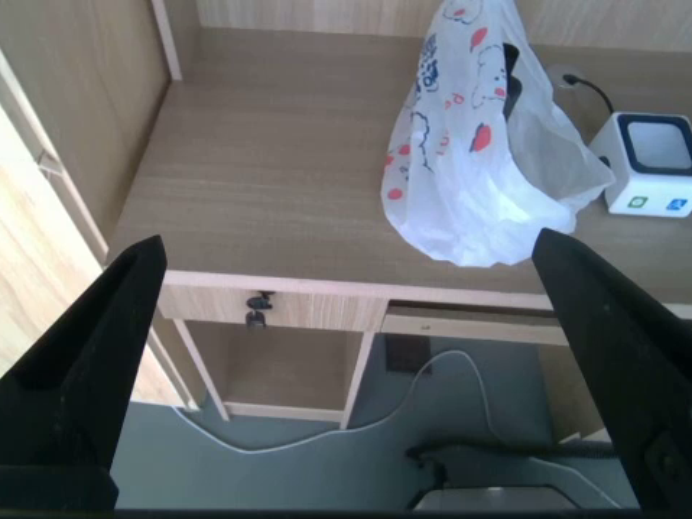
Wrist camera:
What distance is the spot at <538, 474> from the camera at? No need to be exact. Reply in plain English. The spot at <538, 474> lies at roughly 1.06 m from the camera.
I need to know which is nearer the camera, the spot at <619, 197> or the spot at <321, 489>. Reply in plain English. Comparing the spot at <619, 197> and the spot at <321, 489>, the smaller distance from the camera belongs to the spot at <619, 197>.
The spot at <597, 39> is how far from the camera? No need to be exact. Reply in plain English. Relative to the camera, the spot at <597, 39> sits at a depth of 0.76 m.
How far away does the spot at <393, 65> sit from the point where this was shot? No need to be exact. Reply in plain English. The range from the camera to the spot at <393, 65> is 0.71 m.
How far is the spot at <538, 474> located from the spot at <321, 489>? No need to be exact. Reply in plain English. The vector from the spot at <538, 474> to the spot at <321, 489> has a length of 0.46 m.
